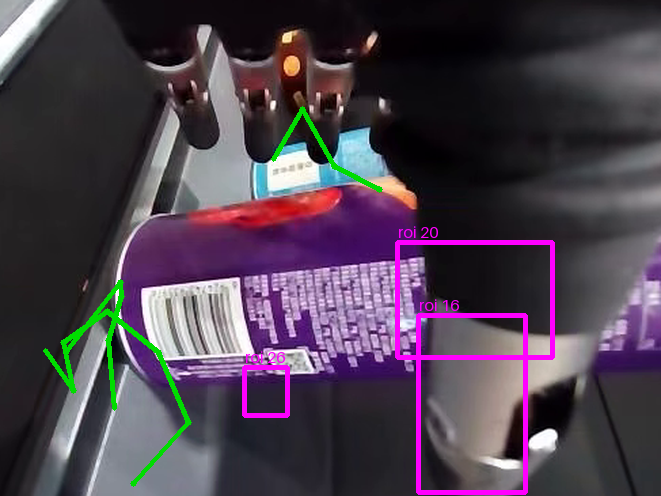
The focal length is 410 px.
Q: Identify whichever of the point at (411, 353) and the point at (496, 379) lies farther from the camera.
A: point at (411, 353)
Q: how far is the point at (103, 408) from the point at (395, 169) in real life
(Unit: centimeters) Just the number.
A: 11.4
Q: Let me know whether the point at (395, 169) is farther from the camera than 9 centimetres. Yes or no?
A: No.
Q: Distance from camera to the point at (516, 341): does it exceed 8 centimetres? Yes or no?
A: No.
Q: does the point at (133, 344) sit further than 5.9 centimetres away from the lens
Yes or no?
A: Yes.
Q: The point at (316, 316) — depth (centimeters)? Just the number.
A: 10.9
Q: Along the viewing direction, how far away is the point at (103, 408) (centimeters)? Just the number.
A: 12.1
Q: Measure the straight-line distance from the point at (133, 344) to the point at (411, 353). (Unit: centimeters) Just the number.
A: 8.3
